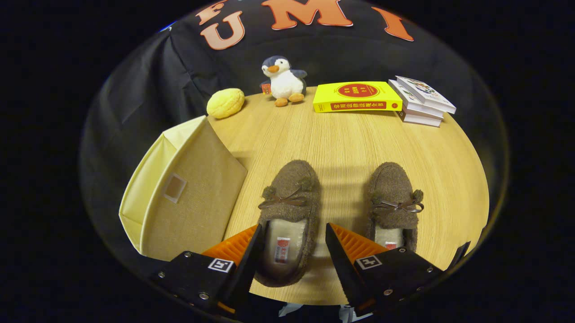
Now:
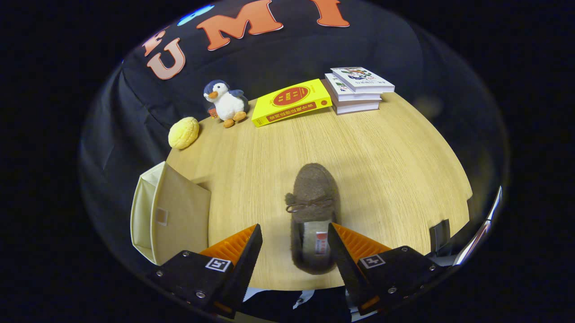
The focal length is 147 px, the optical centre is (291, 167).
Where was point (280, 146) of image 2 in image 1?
[345, 137]
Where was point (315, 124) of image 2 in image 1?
[382, 124]
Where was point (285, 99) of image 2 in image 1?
[352, 92]
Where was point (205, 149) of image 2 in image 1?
[248, 123]
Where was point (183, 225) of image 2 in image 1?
[200, 207]
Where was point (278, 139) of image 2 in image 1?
[342, 130]
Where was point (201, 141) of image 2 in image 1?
[244, 115]
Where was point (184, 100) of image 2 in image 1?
[230, 74]
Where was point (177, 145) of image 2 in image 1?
[216, 112]
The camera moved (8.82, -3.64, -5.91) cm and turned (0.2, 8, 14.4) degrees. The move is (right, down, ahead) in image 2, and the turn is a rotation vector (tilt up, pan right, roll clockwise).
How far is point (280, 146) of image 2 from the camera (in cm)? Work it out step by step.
Match in image 1: (345, 137)
Lens distortion: too large to triangulate
Depth ≈ 40.1 cm
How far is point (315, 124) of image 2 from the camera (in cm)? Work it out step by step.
Match in image 1: (382, 124)
Lens distortion: too large to triangulate
Depth ≈ 41.7 cm
